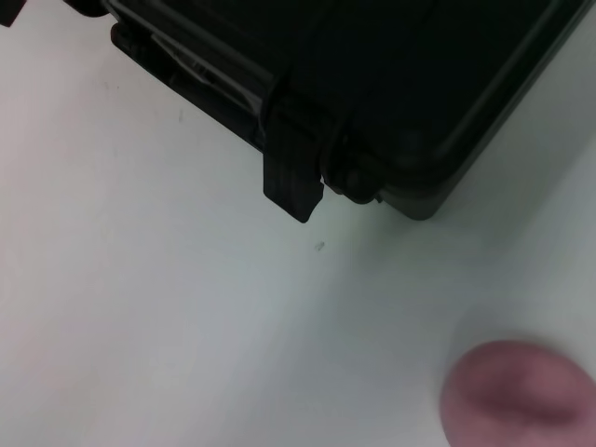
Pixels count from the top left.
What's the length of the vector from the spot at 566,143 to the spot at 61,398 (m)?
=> 0.304m
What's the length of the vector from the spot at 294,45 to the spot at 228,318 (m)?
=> 0.163m
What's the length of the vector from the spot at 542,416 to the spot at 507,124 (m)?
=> 0.144m
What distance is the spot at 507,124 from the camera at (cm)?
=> 30.1cm
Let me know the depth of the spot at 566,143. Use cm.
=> 29.4cm
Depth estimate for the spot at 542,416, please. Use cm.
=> 24.3cm
